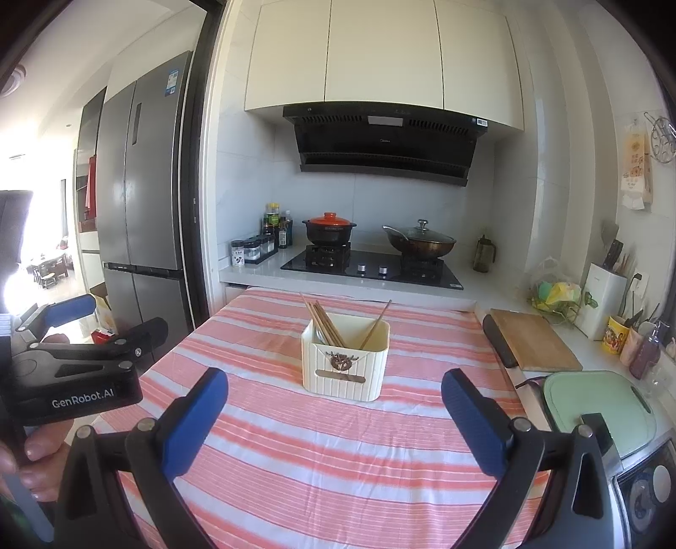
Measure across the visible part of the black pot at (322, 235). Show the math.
True size ≈ 19.7 cm
Opposite edges: (307, 232), (350, 235)
Apparent size = sqrt((350 - 307)^2 + (235 - 232)^2) = 43 px
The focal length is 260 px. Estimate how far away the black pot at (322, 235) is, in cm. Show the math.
Depth = focal length * true size / apparent size = 260 * 19.7 / 43 = 119.1 cm
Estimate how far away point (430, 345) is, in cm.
67.2
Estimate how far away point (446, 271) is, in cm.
113.6
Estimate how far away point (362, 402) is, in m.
0.482
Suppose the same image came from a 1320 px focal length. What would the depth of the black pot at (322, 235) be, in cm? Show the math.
Depth = focal length * true size / apparent size = 1320 * 19.7 / 43 = 604.7 cm
